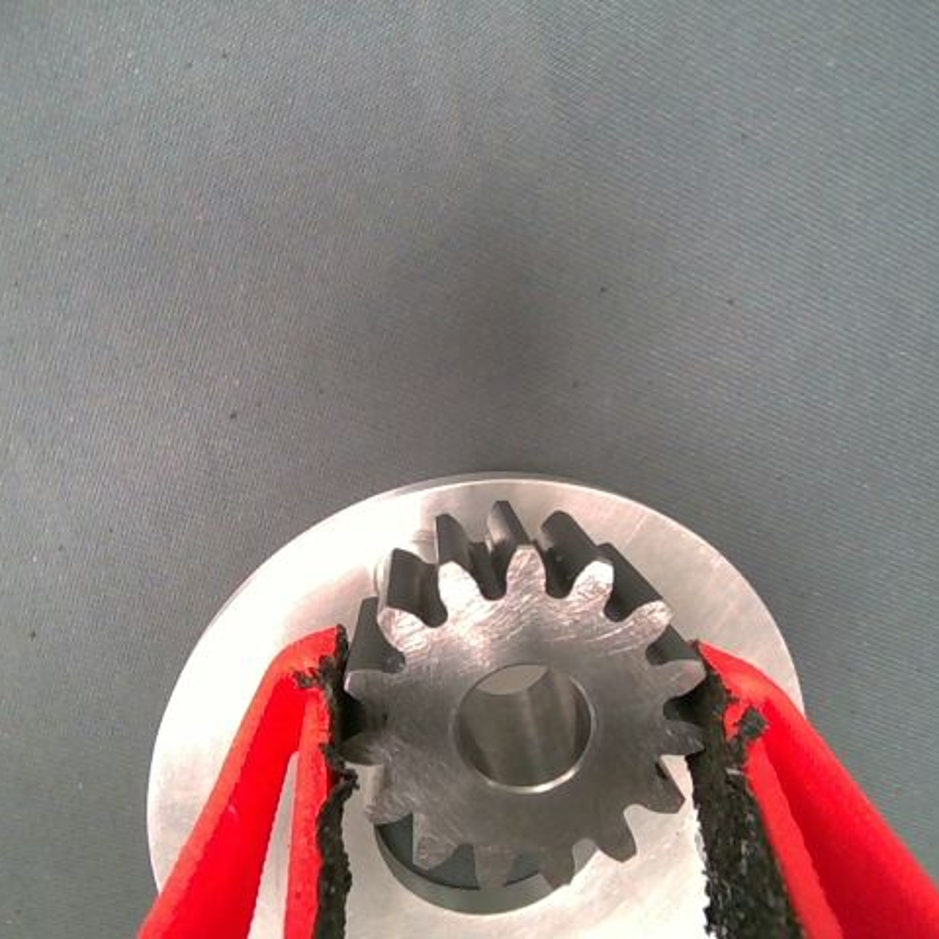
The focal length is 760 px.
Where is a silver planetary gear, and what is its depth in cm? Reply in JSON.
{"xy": [527, 761], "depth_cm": 9.0}
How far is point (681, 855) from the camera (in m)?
0.158
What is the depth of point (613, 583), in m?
0.090
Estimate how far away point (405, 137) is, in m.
0.132
